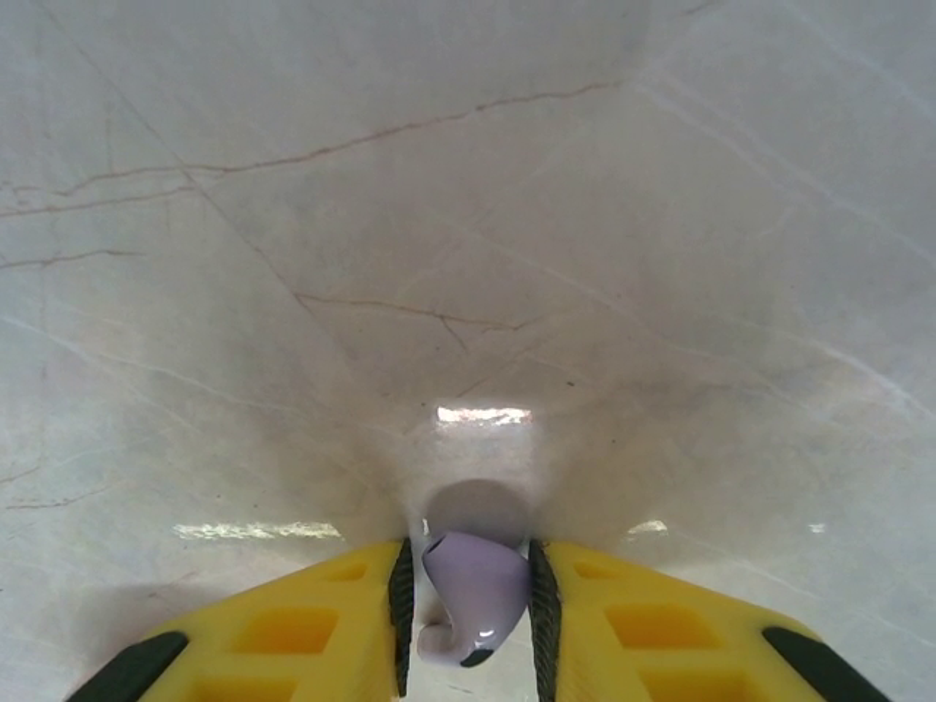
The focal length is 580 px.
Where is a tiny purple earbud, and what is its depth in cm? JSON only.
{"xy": [478, 576], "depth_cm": 8.6}
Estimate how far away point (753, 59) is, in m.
0.054
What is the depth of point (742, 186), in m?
0.060
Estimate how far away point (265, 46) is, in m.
0.055
